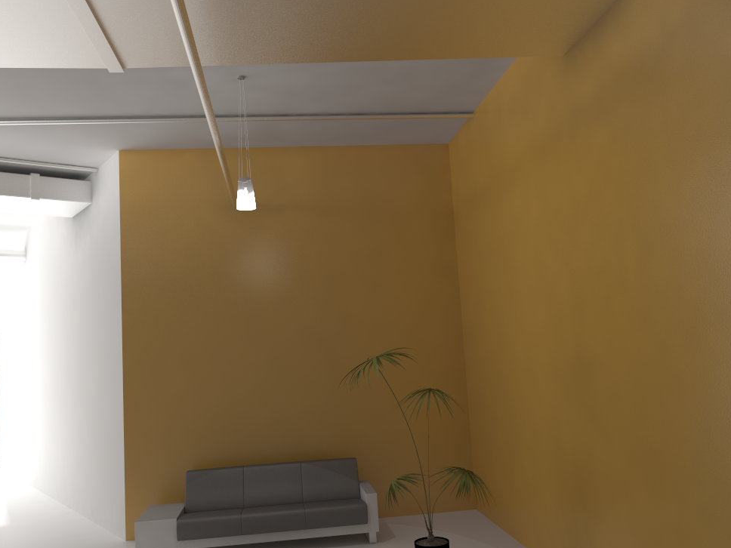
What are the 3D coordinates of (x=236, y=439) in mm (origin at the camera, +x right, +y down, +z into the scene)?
(-1490, 1918, 7730)

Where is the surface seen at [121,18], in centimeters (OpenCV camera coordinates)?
(-147, -154, 402)

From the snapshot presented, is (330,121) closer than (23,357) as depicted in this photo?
Yes

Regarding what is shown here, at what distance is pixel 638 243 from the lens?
4199 mm

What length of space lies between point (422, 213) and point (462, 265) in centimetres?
83

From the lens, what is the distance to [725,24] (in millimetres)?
3328

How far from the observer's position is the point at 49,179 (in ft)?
28.0

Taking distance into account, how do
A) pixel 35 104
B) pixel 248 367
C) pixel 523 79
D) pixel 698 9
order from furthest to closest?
1. pixel 248 367
2. pixel 35 104
3. pixel 523 79
4. pixel 698 9

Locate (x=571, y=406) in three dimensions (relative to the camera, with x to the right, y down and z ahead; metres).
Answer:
(1.61, 1.04, 5.27)

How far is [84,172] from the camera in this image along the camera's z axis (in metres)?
8.78

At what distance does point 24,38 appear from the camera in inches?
165

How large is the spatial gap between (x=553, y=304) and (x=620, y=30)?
218 centimetres

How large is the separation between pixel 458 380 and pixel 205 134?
4151 mm

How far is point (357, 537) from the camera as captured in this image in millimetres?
7085

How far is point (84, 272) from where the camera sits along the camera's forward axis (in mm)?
9008

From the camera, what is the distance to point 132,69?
5.81 m

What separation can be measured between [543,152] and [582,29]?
112cm

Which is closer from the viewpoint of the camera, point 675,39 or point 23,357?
point 675,39

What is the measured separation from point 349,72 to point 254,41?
182 centimetres

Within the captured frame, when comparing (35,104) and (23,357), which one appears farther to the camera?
(23,357)

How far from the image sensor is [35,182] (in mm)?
8416

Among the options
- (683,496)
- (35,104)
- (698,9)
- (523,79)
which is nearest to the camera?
(698,9)

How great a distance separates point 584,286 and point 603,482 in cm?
141
